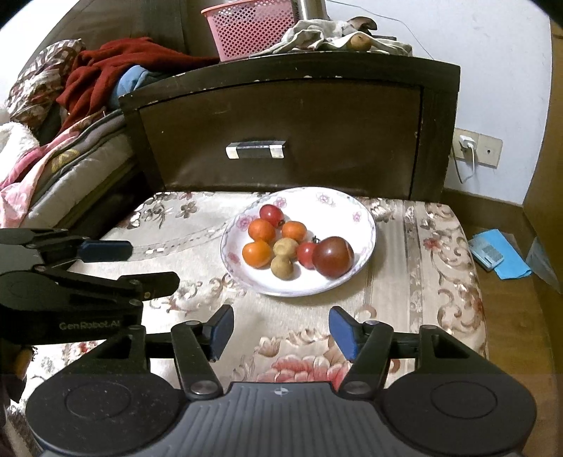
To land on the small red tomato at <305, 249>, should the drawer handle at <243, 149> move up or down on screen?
down
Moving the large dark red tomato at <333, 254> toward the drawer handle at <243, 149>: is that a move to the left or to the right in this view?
left
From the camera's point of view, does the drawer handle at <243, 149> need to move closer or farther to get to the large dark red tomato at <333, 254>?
closer
